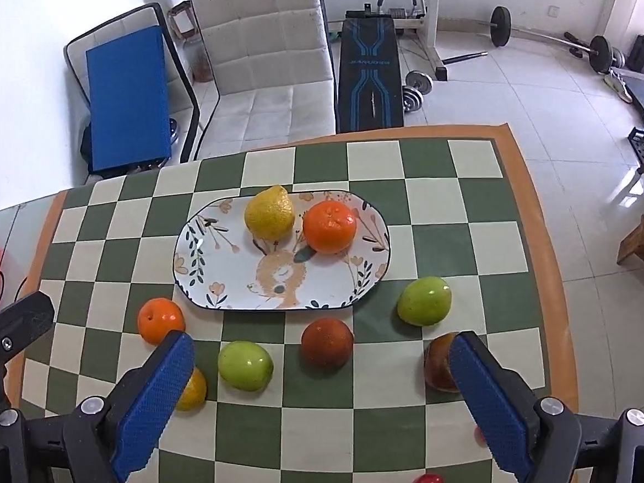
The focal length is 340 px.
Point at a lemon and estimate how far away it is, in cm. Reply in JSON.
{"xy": [269, 217], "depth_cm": 38.7}
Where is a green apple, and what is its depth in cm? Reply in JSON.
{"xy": [244, 364], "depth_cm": 32.5}
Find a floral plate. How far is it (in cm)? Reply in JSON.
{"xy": [223, 267], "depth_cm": 42.4}
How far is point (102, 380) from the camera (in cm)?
37.4
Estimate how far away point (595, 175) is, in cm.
122.3
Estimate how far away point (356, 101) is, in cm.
138.2
